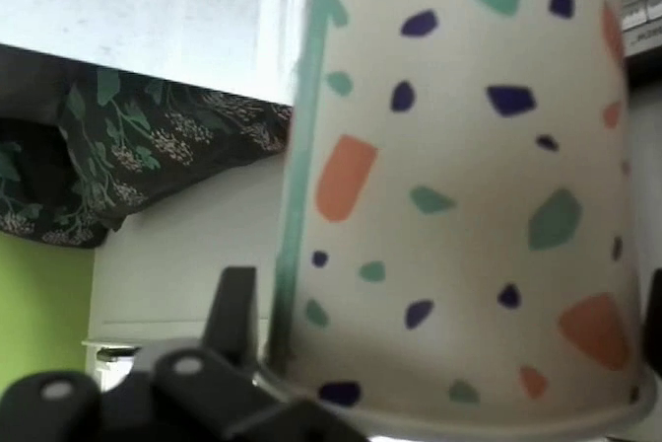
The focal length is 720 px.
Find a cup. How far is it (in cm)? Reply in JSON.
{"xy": [458, 295], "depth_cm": 12.4}
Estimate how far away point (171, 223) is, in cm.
167.5
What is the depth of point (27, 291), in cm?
199.6
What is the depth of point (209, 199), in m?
1.507
